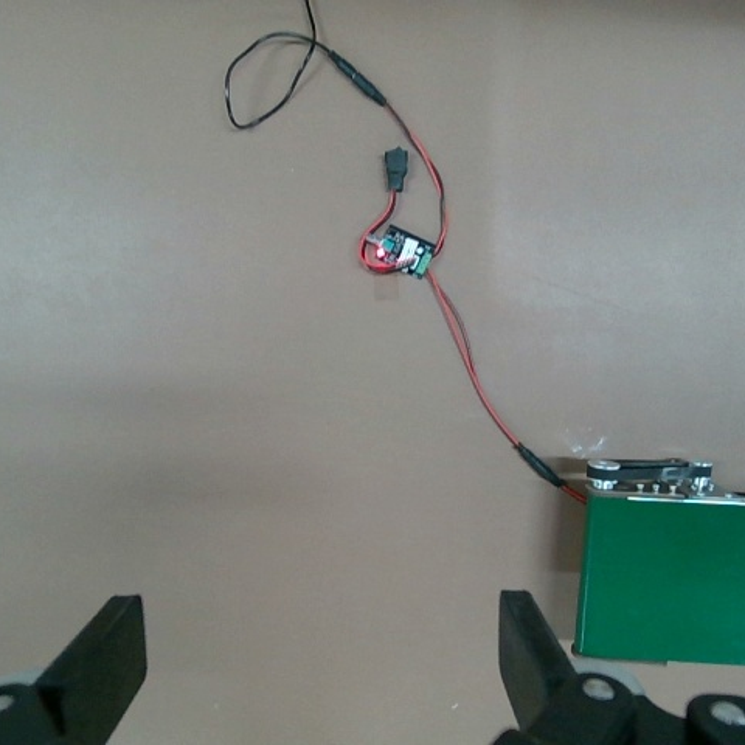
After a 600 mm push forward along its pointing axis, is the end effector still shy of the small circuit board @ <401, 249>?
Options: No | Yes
No
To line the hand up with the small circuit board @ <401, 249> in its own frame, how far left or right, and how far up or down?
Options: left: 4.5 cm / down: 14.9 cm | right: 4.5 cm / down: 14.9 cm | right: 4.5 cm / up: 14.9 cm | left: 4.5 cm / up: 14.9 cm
right: 4.5 cm / up: 14.9 cm
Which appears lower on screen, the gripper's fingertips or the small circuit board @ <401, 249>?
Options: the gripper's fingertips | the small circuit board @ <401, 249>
the gripper's fingertips
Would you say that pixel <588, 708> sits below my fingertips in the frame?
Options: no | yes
yes
